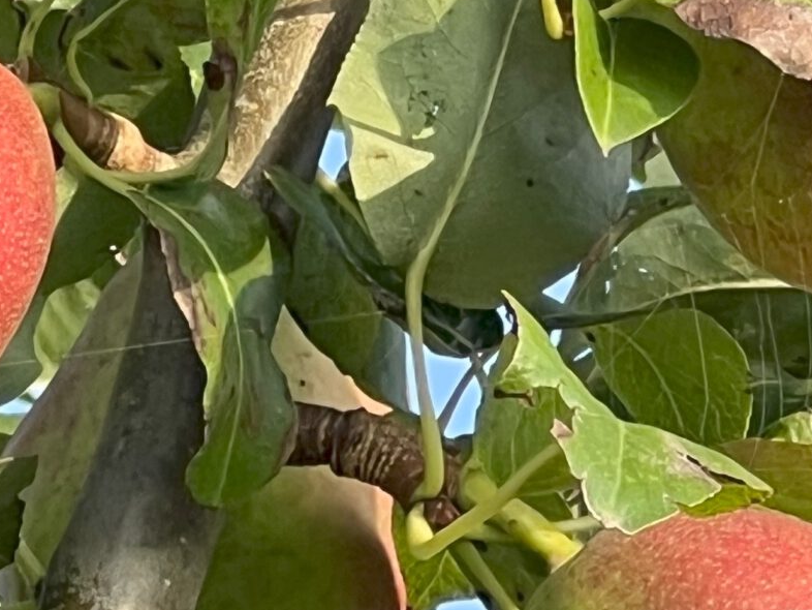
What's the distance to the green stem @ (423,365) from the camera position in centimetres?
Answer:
Approx. 72.9cm.
